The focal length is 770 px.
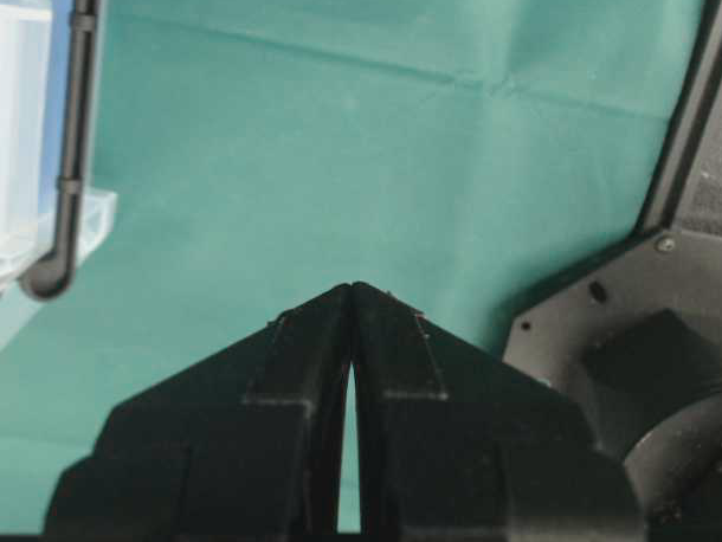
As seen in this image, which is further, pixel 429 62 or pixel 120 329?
pixel 120 329

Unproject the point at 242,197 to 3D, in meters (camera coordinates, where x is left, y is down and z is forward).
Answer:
(0.061, -0.038, 0.393)

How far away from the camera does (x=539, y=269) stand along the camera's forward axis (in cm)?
40.7

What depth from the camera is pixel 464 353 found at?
109 mm

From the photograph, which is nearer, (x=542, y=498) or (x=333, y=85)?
(x=542, y=498)

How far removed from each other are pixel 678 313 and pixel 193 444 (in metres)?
0.348

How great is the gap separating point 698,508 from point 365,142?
22.9 centimetres

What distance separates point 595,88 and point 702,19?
0.057m

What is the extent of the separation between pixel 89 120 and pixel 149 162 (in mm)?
101

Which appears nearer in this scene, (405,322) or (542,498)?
(542,498)

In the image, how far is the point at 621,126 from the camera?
383mm

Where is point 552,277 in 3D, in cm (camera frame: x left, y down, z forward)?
(-10.1, 0.3, 40.9)

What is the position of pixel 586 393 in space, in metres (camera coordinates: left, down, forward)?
(-0.117, 0.064, 0.399)

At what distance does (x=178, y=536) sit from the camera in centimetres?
7.8

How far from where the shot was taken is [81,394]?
0.428 m

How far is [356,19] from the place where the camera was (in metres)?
0.365

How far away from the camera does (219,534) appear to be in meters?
0.077

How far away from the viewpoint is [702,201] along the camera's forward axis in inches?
15.32

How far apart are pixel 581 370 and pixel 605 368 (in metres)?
0.012

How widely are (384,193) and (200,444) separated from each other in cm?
31.9

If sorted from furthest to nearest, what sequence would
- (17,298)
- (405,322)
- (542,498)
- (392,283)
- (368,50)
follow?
(392,283), (368,50), (17,298), (405,322), (542,498)

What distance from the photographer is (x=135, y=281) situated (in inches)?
16.02

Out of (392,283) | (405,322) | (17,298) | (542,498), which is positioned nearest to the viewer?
(542,498)
